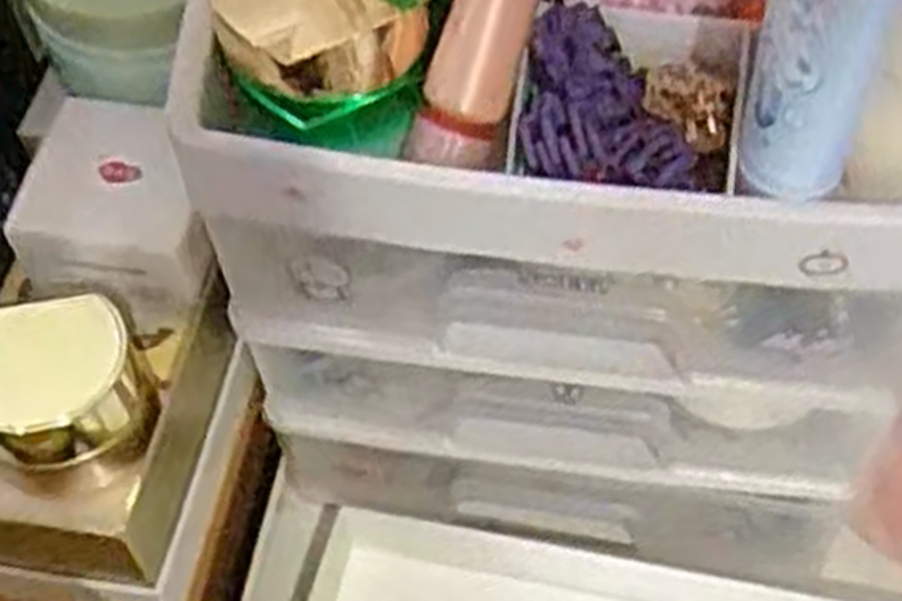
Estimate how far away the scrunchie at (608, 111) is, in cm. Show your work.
Edges: (596, 8), (597, 184)
True size ≈ 5.0 cm
Apparent size = √((597 - 596)² + (184 - 8)²) = 176 px
Focal length ≈ 1260 px
Depth = focal length · true size / apparent size = 1260 · 5.0 / 176 = 35.8 cm
